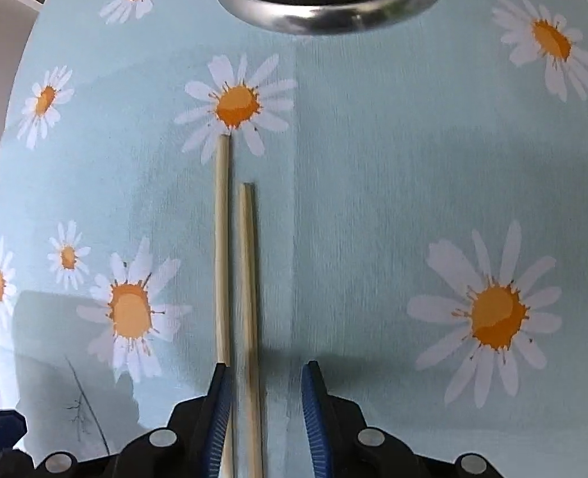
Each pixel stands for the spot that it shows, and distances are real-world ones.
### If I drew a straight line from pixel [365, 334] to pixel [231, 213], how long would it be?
roughly 2.7 inches

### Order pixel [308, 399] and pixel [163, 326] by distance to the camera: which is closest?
pixel [308, 399]

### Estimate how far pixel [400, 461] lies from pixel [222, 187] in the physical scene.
roughly 4.6 inches

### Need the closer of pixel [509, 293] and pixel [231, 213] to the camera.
pixel [509, 293]

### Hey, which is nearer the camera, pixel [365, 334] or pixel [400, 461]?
pixel [400, 461]

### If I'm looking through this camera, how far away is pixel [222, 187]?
roughly 5.4 inches

